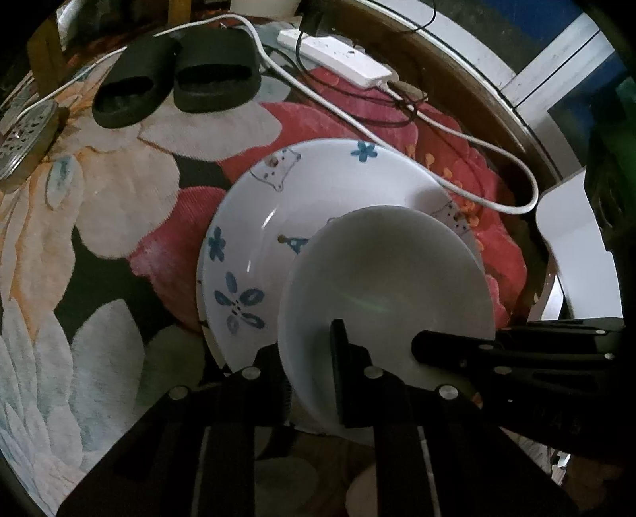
How far is the patterned bowl at column 254, row 223 to the floral rug at column 119, row 191?
13.6 cm
How far is the black slippers at column 175, row 84 to the plain white plate at column 382, row 278?
26.9 cm
How far is the point at column 254, row 175 to the point at column 136, row 359?
14.5 cm
How far is the point at column 322, row 410 to the point at column 209, row 301?
7.0 cm
How far is the point at column 177, row 134 to the point at column 478, row 127?
47.4 cm
